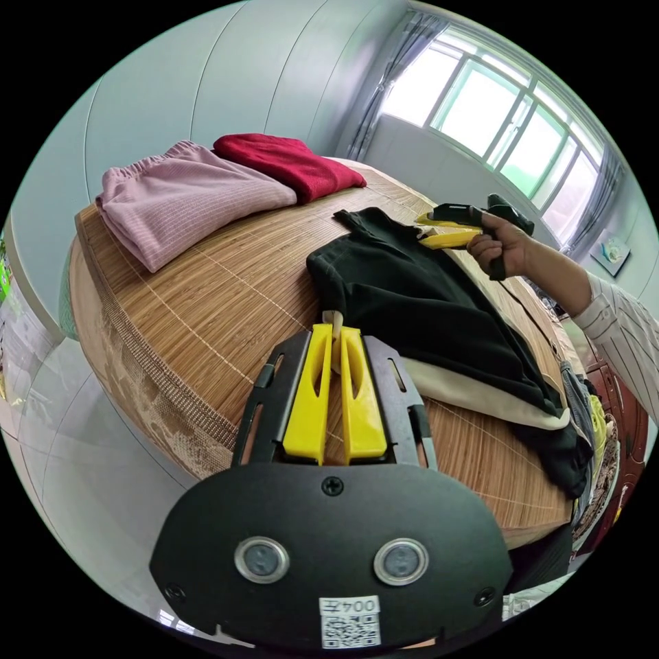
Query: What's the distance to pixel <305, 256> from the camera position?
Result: 9.5 inches
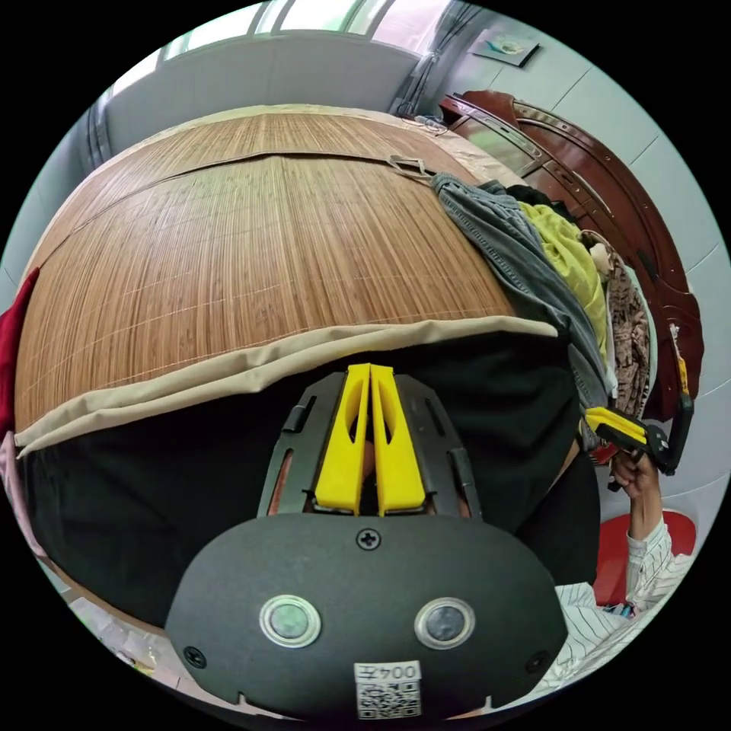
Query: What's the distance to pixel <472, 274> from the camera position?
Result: 13.6 inches
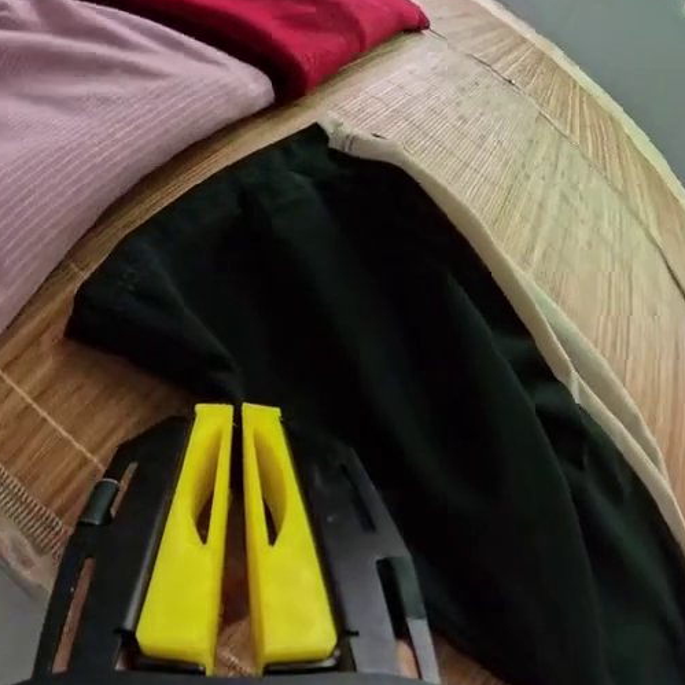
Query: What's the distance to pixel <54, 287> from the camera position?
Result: 7.2 inches
